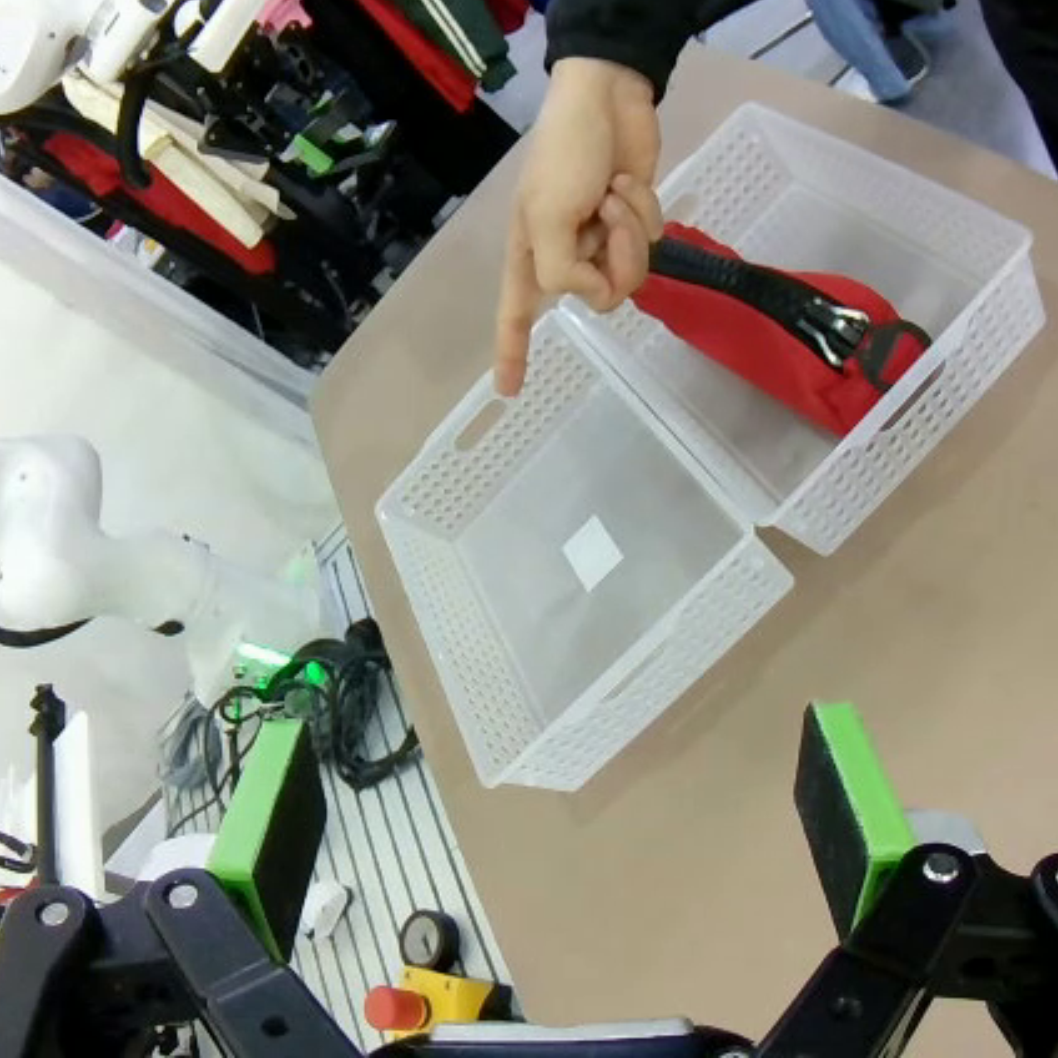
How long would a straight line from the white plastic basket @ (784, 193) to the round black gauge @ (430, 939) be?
0.686 metres
